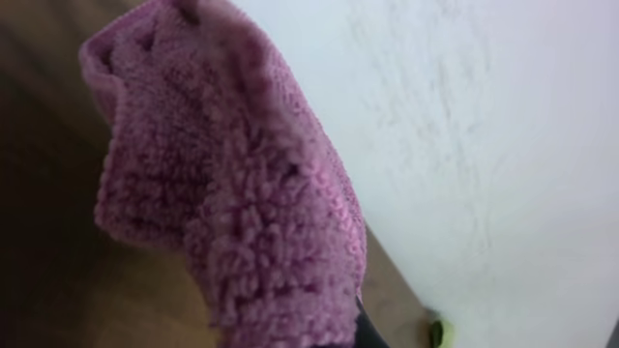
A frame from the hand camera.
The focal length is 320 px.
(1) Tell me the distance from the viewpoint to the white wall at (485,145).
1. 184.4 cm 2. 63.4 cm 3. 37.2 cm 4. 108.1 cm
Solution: 3.
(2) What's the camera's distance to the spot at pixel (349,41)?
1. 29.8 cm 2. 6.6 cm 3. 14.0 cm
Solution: 1.
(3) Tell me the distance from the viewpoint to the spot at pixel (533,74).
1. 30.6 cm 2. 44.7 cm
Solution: 1.
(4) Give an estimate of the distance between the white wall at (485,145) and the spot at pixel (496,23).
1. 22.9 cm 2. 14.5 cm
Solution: 2.
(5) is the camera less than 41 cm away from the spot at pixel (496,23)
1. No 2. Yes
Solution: 2.
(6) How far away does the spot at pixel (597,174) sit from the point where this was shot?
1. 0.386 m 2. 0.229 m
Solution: 1.
